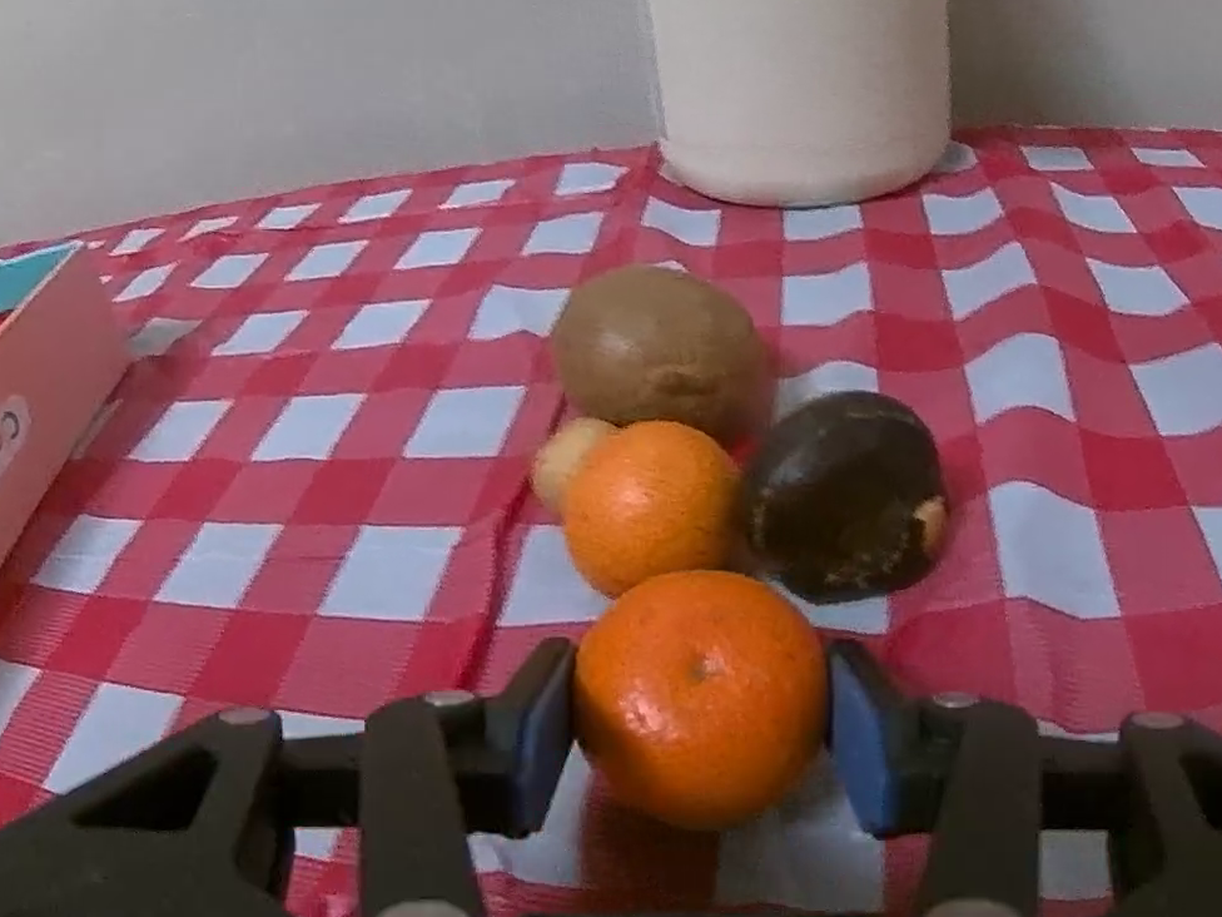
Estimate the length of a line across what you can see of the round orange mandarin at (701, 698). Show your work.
Real size ~ 3.7 cm
Edges: (701, 569), (701, 831)
Size in the image = 831 - 569 = 262 px
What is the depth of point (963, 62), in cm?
43.5
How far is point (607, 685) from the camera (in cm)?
12.4
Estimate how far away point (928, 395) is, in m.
0.248
